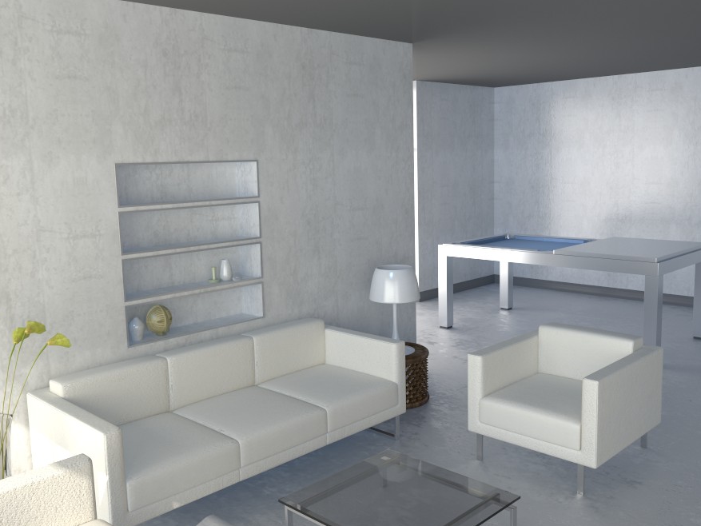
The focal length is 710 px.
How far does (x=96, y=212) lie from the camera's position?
3.63 meters

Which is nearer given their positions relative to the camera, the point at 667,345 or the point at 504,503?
the point at 504,503

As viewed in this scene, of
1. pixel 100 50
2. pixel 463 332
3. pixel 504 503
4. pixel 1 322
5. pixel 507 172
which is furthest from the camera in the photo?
pixel 507 172

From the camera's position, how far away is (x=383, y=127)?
5.10 meters

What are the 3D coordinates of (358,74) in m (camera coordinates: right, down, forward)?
(0.06, -1.30, 4.88)

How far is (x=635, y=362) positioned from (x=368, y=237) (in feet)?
6.84

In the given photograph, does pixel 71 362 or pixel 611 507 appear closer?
pixel 611 507

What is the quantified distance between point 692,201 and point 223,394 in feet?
18.6

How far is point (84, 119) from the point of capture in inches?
139

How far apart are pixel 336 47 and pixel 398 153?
3.09 feet

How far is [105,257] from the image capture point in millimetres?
3683

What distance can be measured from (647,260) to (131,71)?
396 centimetres

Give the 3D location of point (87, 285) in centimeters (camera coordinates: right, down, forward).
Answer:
(-134, 12, 363)

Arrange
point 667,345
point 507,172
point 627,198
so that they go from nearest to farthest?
1. point 667,345
2. point 627,198
3. point 507,172

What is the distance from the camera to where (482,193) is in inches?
351

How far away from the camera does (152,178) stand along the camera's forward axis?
13.4 feet

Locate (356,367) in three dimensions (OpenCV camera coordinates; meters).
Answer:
(0.04, 0.64, 4.37)

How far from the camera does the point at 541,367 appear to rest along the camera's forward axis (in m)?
4.23

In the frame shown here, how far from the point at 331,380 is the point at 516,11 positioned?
2432 mm

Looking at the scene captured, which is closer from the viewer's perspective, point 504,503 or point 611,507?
point 504,503

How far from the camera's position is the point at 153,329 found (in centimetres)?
402

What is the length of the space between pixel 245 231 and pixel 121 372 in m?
1.29

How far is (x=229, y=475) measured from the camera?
3.34 m
